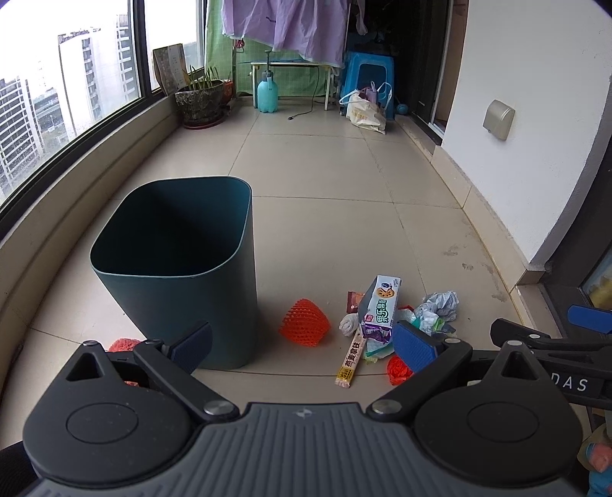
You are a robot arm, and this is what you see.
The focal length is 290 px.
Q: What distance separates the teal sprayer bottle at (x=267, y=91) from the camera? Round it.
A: Roughly 1.5 m from the viewpoint.
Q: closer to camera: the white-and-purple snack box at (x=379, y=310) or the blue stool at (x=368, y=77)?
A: The white-and-purple snack box is nearer.
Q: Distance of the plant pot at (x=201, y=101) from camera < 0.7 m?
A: no
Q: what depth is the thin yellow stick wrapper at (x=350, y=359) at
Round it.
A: The thin yellow stick wrapper at (x=350, y=359) sits about 0.6 m away.
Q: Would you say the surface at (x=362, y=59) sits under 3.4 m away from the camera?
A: yes
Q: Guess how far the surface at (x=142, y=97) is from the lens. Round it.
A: 1.1 m.
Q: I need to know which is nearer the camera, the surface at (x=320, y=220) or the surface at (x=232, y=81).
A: The closer one is the surface at (x=320, y=220).
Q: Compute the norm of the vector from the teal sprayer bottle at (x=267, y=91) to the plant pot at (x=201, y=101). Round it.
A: That's roughly 0.4 m.
